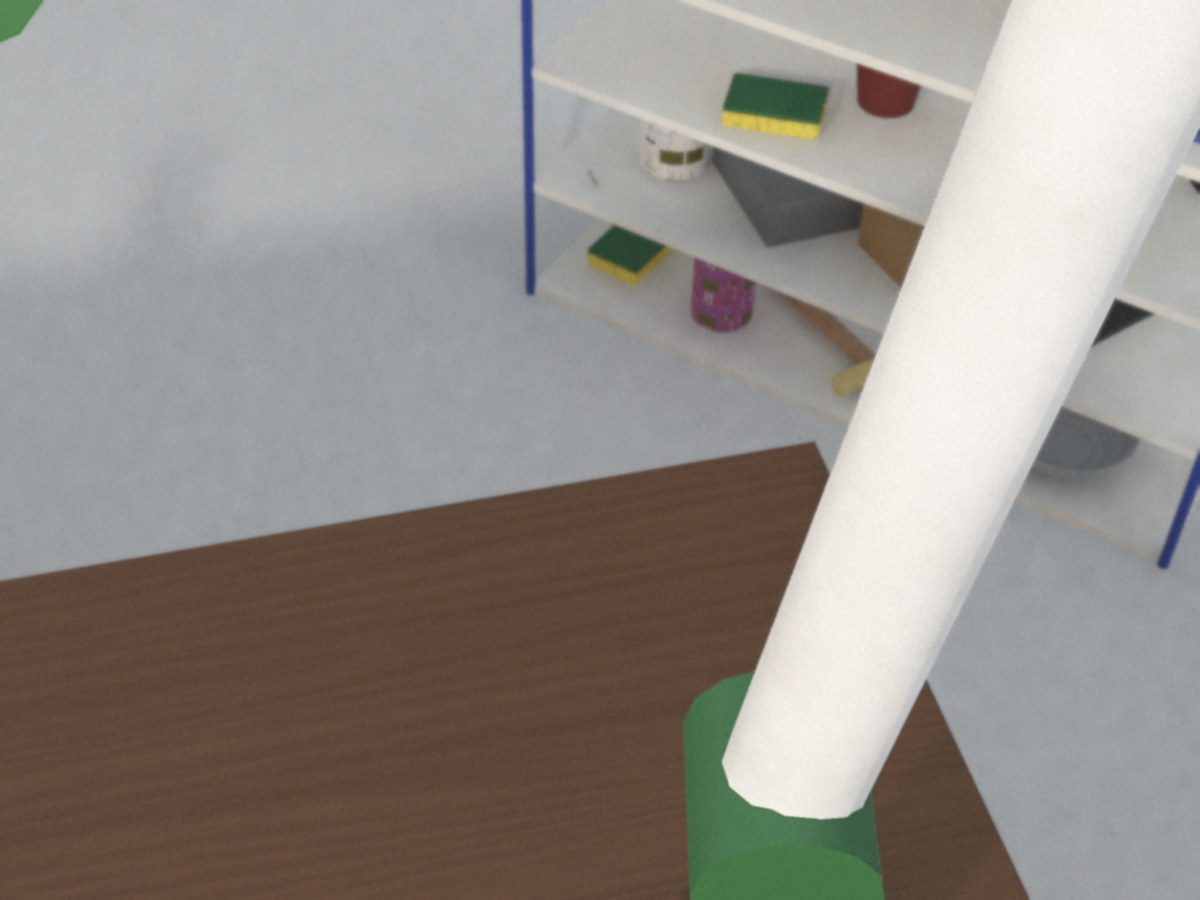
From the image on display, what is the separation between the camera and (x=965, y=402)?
0.405 m

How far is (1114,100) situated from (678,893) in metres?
0.455

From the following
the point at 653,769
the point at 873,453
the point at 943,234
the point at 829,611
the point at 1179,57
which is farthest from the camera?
the point at 653,769

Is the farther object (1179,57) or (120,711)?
(120,711)

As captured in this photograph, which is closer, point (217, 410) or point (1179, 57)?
point (1179, 57)

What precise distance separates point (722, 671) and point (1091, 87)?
0.488 m

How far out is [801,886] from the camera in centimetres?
53.6

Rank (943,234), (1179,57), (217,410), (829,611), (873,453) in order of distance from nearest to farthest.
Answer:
(1179,57)
(943,234)
(873,453)
(829,611)
(217,410)

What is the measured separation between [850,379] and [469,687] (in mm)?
1280

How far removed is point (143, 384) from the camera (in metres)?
2.038

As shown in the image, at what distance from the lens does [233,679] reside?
793mm

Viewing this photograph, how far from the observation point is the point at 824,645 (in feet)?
1.562

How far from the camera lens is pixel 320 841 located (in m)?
0.736

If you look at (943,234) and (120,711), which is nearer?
(943,234)

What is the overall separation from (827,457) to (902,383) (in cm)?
157.1

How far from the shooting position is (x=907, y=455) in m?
0.423

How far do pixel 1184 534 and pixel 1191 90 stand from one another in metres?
1.647

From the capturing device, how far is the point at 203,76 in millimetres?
2471

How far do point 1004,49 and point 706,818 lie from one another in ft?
0.884

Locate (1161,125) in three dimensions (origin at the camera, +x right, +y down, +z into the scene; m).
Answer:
(0.111, -0.064, 0.351)

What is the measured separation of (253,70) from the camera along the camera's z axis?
2.484 meters

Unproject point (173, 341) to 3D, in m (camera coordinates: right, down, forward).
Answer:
(-0.501, -0.128, 2.090)

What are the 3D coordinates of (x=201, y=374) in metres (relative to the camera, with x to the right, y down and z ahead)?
(-0.460, -0.087, 2.052)
